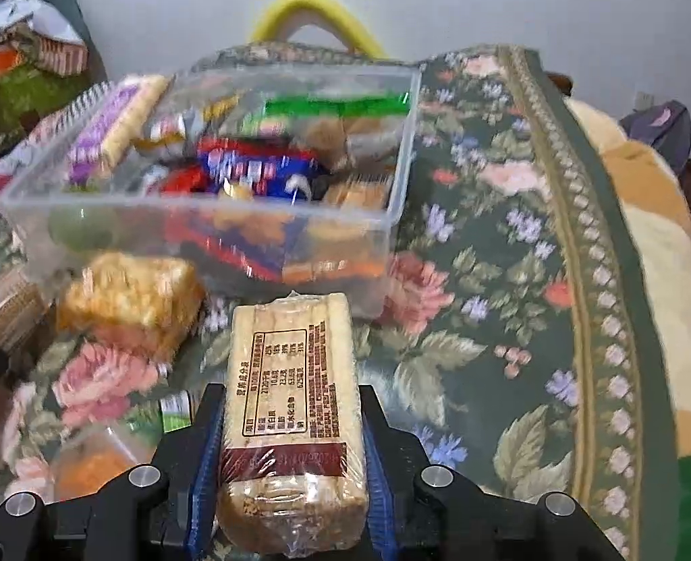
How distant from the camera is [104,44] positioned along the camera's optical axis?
1.30 metres

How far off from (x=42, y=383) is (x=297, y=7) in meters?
1.41

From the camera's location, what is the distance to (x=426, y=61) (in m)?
0.52

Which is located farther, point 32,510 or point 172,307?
point 172,307

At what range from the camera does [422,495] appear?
73 millimetres

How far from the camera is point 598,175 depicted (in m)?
0.29

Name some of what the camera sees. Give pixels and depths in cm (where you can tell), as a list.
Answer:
- rice-crisp block (133,298): 18.3 cm
- wafer pack (290,410): 10.4 cm
- clear bin (368,249)

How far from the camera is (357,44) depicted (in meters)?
1.28

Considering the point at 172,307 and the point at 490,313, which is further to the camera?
the point at 490,313

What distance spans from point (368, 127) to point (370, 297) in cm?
9.1

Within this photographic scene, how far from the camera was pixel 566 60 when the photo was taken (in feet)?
3.83

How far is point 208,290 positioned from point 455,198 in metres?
0.17

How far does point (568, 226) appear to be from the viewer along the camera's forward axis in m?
0.25

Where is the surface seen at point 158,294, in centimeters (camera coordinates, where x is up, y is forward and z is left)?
(-0.6, 18.4, 8.8)

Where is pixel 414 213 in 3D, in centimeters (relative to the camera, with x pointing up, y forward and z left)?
(4.4, 26.8, -4.6)

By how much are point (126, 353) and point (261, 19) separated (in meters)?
1.42

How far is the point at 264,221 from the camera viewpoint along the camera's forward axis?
0.17 meters

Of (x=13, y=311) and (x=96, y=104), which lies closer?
(x=13, y=311)
